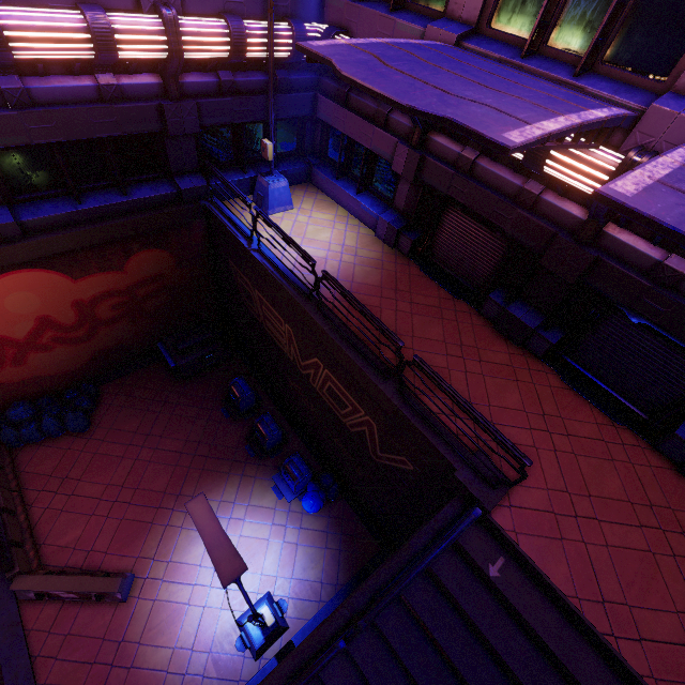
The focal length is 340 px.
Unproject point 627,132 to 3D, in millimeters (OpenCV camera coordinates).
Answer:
(5033, -3711, 6043)

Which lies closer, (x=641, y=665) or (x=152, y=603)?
(x=641, y=665)

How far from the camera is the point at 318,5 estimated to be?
9.73 meters

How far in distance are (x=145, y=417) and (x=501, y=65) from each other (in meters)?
14.1

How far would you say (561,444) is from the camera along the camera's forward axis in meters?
7.61

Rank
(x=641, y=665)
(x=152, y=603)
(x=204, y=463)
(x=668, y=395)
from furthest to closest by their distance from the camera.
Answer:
1. (x=204, y=463)
2. (x=152, y=603)
3. (x=668, y=395)
4. (x=641, y=665)

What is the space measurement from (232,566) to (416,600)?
11.6 feet

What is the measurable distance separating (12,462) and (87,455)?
2014mm

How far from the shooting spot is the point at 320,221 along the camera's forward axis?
39.3 ft

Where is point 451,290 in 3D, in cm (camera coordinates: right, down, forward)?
(332, -158, 1045)

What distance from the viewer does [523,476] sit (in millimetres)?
5641

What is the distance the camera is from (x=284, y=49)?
944cm

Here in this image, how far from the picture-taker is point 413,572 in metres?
5.34

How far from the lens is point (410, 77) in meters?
4.91

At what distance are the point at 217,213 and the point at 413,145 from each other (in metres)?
6.21

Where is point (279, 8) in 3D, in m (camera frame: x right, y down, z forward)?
(-1.68, -8.96, 9.18)

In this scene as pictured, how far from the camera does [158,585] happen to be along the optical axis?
9.41m

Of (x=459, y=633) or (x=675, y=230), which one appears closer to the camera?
(x=675, y=230)

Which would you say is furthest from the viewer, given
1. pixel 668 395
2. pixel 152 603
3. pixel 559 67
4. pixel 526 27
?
pixel 152 603

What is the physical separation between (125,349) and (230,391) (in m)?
4.46

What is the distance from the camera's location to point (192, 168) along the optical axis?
1087 cm

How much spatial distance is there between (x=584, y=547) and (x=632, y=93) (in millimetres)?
8139
